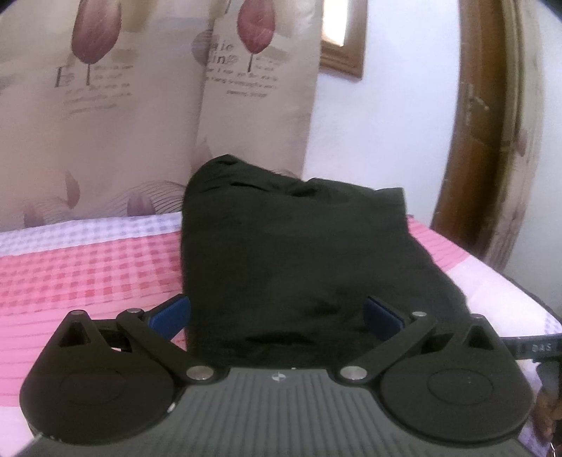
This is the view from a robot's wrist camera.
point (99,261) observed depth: 32 centimeters
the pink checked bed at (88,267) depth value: 30 centimeters
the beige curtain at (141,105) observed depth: 36 centimeters
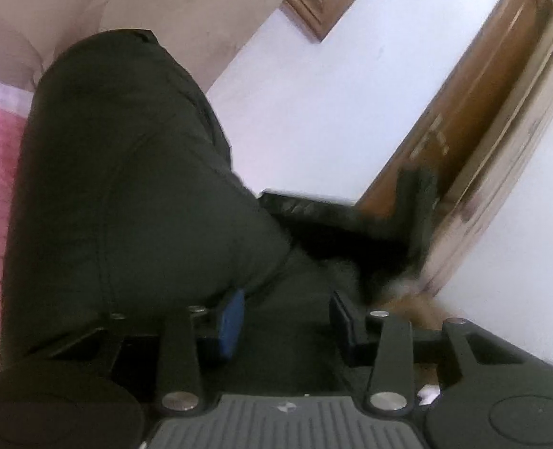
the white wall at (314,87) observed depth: 66 centimeters
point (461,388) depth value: 6 centimeters
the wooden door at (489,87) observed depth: 112 centimeters
